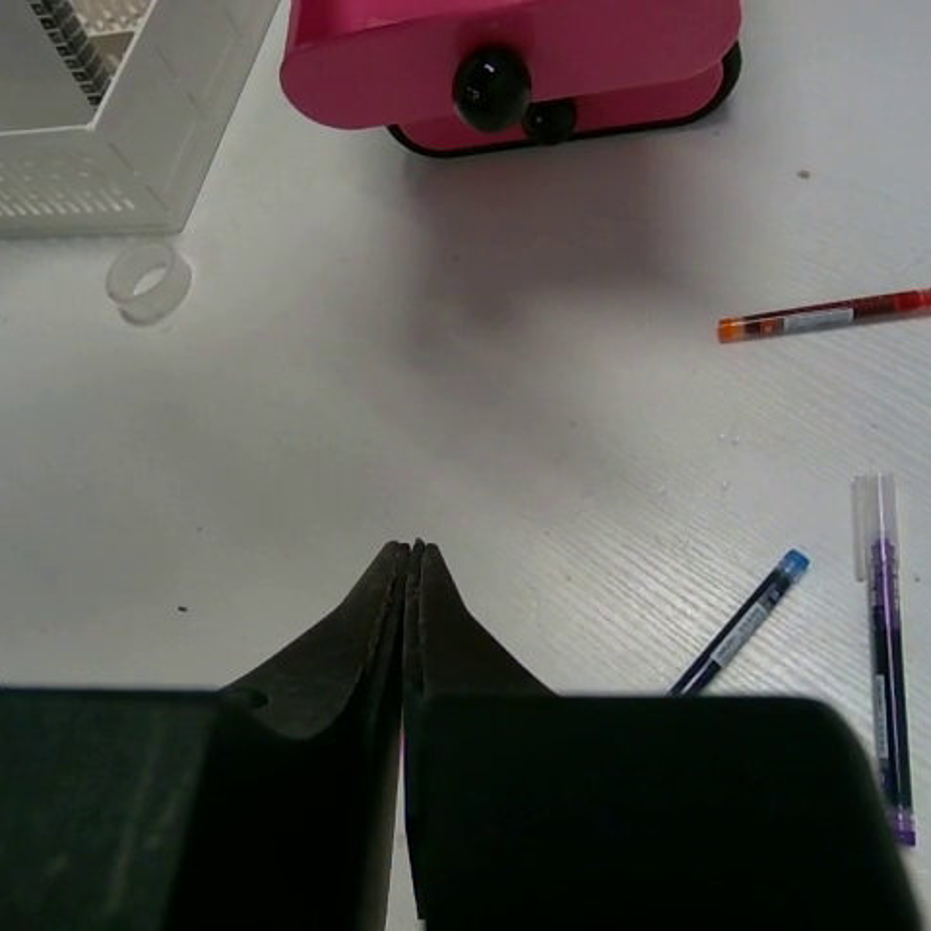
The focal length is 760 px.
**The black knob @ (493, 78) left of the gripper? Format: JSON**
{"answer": false}

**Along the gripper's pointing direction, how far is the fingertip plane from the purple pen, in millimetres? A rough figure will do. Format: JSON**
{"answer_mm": 114}

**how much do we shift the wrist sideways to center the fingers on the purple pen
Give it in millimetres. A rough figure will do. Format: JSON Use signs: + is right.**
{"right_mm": 185}

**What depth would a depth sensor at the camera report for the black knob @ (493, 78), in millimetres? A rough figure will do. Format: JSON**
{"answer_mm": 280}

